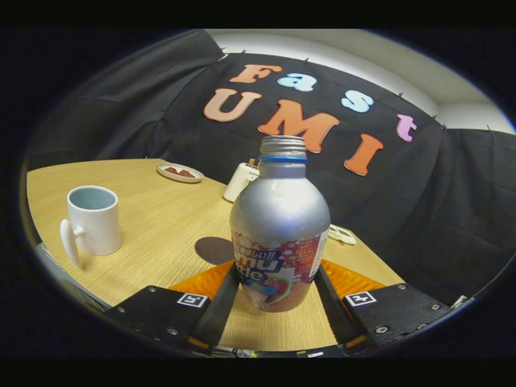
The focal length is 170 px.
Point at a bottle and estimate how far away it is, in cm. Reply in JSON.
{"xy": [280, 210], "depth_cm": 9.3}
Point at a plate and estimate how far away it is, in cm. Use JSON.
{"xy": [182, 179], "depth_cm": 63.0}
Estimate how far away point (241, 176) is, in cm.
65.2
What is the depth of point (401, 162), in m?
0.85
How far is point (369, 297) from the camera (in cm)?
6.8
